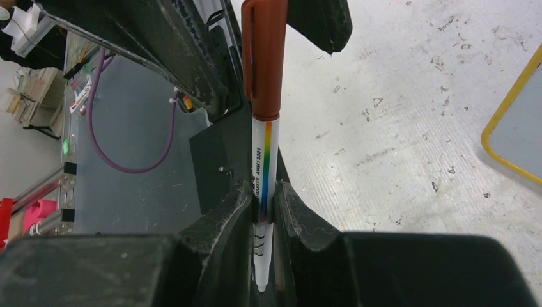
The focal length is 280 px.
Depth-wise, which is further back, point column 92, row 78 or point column 146, row 130?
Answer:
point column 92, row 78
Is the camera more than 6in away from the red-brown cap @ column 263, row 57?
Answer:
no
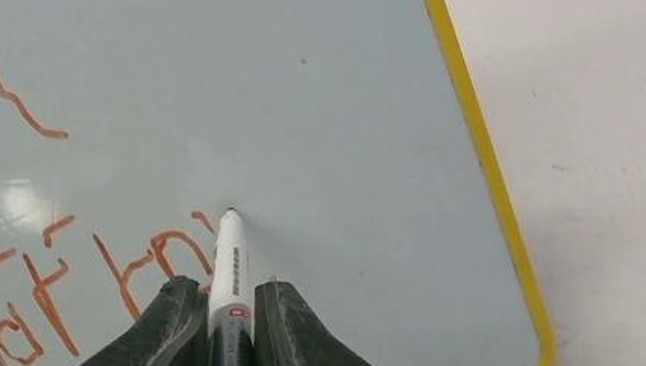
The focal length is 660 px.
Depth-wise, which is further back, the marker @ column 226, row 306 or point column 314, row 217?
Answer:
point column 314, row 217
Is the camera more than 5.3in away from the whiteboard @ column 213, row 31?
Answer:
yes
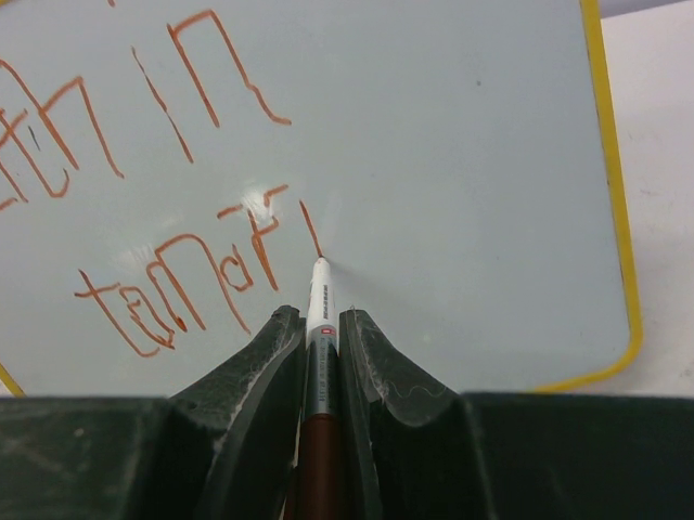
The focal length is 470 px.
Depth-wise, which is further back, point column 226, row 86 or the marker @ column 320, row 290?
Answer:
point column 226, row 86
Is the camera more than 8in away from point column 269, row 374?
Answer:
no
